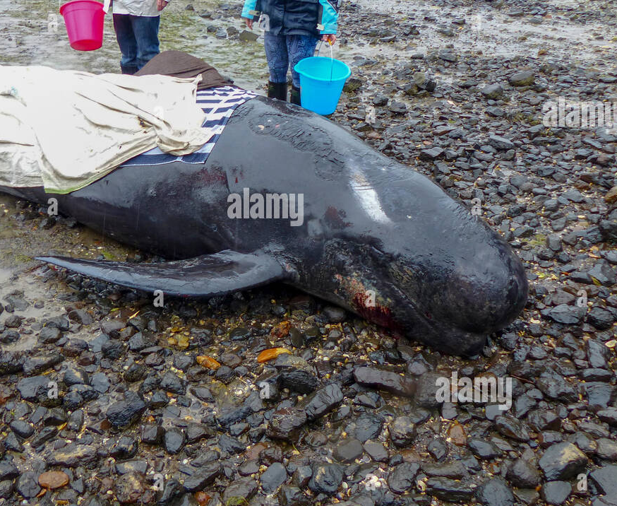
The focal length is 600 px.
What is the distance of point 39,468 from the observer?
331 centimetres

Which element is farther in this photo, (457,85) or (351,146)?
(457,85)

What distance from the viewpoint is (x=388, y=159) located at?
4797 millimetres

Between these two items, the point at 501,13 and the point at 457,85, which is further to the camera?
the point at 501,13

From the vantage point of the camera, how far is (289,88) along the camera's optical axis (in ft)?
28.2

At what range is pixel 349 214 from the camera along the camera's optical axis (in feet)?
14.7

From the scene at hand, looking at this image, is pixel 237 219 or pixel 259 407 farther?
pixel 237 219

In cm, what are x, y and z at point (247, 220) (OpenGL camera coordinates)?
(-49, 26, -476)

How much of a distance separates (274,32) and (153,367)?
4384 mm

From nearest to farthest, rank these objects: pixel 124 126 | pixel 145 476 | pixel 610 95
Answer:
pixel 145 476 < pixel 124 126 < pixel 610 95

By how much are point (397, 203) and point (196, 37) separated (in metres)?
7.55

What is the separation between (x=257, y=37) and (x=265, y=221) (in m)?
7.01

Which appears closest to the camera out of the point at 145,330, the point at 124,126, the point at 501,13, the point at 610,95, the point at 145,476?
the point at 145,476

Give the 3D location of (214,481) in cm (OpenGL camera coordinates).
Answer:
(-53, -126, -335)

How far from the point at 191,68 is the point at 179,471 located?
4038mm

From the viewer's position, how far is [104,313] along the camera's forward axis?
14.8ft

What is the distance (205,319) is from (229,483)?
4.80 feet

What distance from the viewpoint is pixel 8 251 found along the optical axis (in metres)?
5.07

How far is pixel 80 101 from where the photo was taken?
5.51 m

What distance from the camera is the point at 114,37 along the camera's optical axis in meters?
10.5

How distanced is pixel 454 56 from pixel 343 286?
6.78m

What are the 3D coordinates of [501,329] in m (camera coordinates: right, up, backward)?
(1.38, -0.55, -4.47)

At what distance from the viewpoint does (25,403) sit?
3.68 meters
